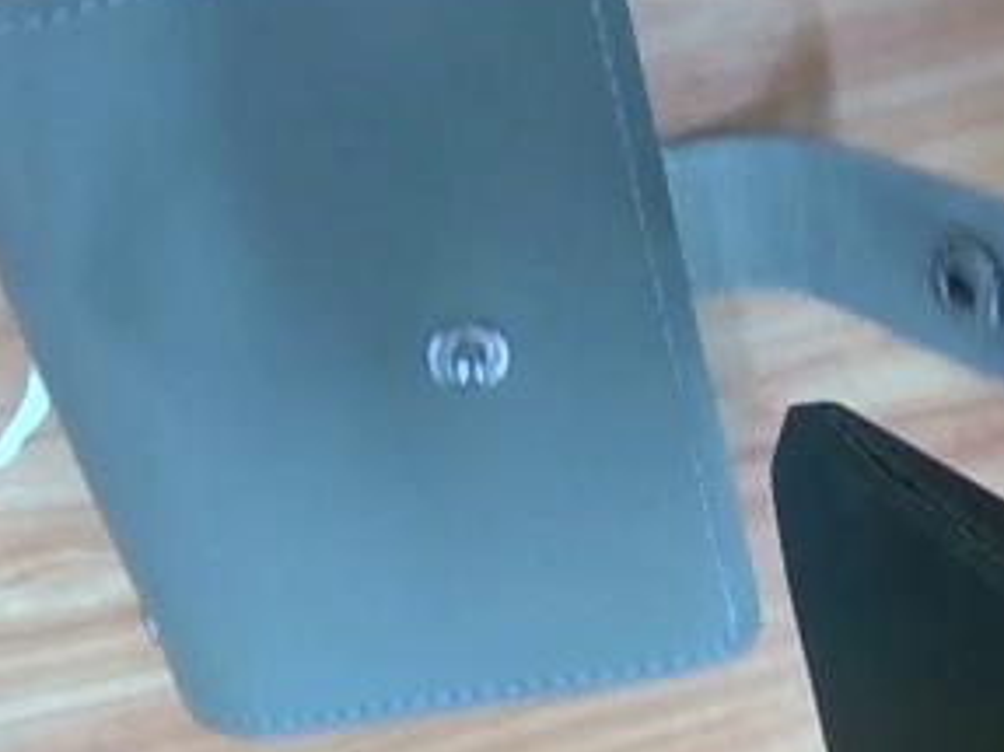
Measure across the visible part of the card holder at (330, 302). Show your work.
True size ≈ 11.0 cm
Edges: (32, 386), (939, 178)
Apparent size = sqrt((939 - 32)^2 + (386 - 178)^2) = 931 px
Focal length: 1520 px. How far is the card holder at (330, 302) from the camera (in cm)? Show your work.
Distance = focal length * true size / apparent size = 1520 * 11.0 / 931 = 18.0 cm
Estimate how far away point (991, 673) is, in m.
0.099
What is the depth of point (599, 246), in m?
0.163
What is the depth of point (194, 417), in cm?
17.4
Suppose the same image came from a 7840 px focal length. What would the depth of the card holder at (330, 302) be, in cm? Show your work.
Distance = focal length * true size / apparent size = 7840 * 11.0 / 931 = 92.6 cm
